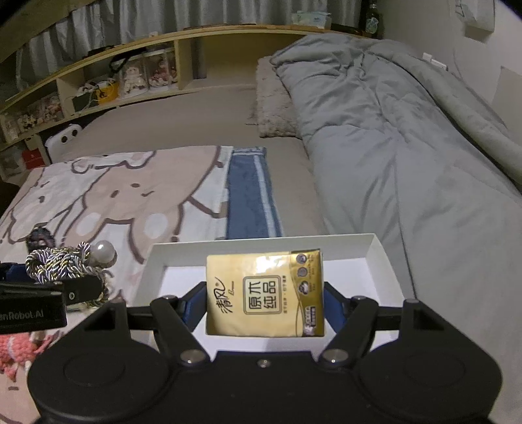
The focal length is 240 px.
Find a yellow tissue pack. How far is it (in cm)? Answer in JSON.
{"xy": [258, 295], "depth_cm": 12.6}
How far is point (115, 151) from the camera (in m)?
0.606
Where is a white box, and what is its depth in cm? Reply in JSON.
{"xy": [358, 267], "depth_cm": 33.6}
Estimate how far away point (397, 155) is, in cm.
36.1
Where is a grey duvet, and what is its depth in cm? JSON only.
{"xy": [416, 164], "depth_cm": 32.4}
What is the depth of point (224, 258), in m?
0.136
